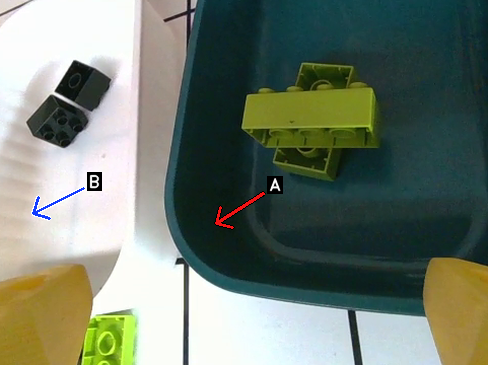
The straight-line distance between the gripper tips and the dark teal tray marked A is 127 mm.
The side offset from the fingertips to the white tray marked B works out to 172 mm to the left.
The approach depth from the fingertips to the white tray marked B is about 188 mm.
